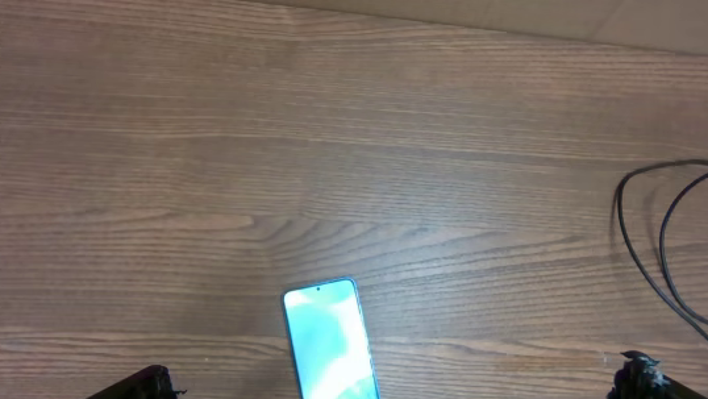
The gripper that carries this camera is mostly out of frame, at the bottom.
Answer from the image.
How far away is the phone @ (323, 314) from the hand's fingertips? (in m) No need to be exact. 0.35
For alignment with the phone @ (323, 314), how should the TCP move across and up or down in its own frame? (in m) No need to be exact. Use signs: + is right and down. [-0.06, 0.19]
